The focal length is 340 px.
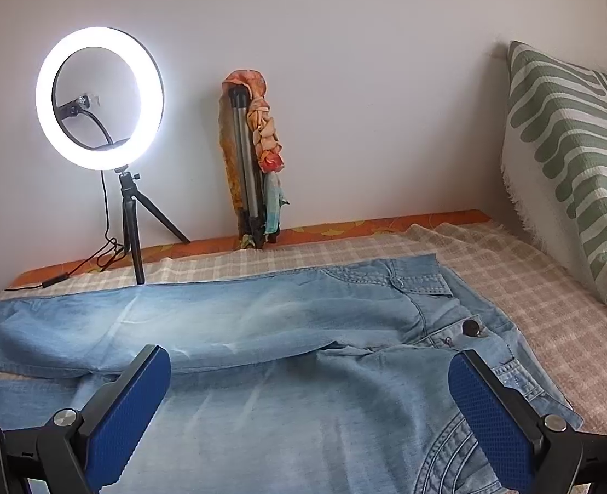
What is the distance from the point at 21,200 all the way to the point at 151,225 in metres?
0.35

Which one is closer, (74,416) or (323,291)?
(74,416)

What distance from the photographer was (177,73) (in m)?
0.54

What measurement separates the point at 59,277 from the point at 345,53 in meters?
0.75

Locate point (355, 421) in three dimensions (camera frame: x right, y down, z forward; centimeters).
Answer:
(5.1, 17.1, 29.9)

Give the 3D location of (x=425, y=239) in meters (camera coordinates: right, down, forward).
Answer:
(0.232, -0.014, 0.615)

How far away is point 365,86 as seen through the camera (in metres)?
0.60

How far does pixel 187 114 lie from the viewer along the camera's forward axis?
0.58 meters

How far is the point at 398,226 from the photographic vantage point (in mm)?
694

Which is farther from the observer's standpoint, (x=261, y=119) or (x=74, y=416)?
(x=261, y=119)

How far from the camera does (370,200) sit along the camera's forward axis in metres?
0.72

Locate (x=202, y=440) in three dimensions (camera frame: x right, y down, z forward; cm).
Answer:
(-10.1, 19.3, 28.8)

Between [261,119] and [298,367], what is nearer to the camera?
[298,367]

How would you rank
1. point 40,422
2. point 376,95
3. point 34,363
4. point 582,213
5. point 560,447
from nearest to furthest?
point 560,447 → point 40,422 → point 34,363 → point 582,213 → point 376,95

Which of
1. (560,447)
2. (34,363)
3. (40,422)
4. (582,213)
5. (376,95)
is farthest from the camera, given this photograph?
(376,95)

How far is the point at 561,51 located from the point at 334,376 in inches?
37.16

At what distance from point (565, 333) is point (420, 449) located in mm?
283

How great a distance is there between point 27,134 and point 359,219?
0.78m

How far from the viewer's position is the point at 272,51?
1.811 ft

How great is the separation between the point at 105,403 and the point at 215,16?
2.108 ft

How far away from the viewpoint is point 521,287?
460 mm

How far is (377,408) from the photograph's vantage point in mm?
308

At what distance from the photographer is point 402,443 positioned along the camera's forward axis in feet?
0.88
